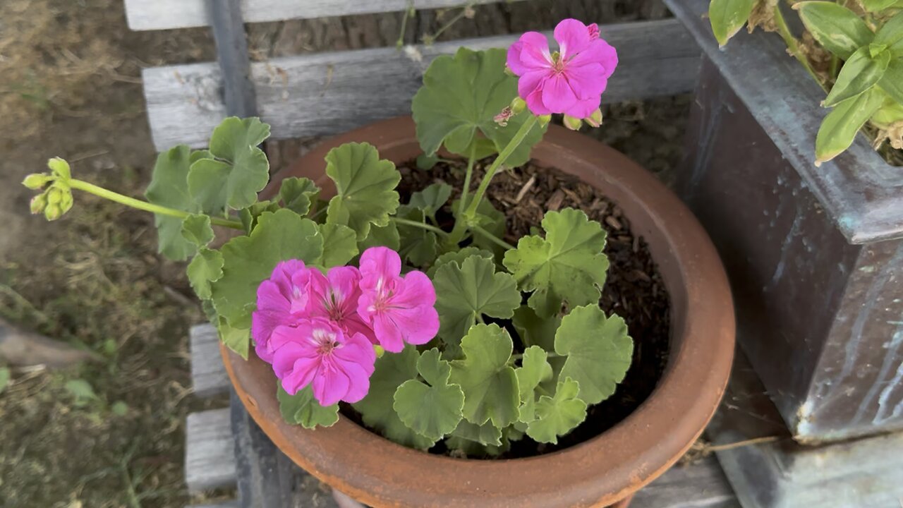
<question>the geranium flower cluster at pixel column 339, row 323, width</question>
<answer>0.088 m</answer>
<question>width of the pink geranium flower at pixel column 563, row 70?</question>
<answer>0.048 m</answer>
<question>What width must the gripper clear to close on the green leaf at pixel column 470, row 106?</question>
<answer>0.074 m</answer>
<question>The plant stem at pixel column 144, row 203 — how wide is it in reality?</question>
<answer>0.004 m</answer>
<question>Depth comparison between the plant stem at pixel column 144, row 203 and the green leaf at pixel column 470, row 106: which is farther?</question>
<answer>The green leaf</answer>
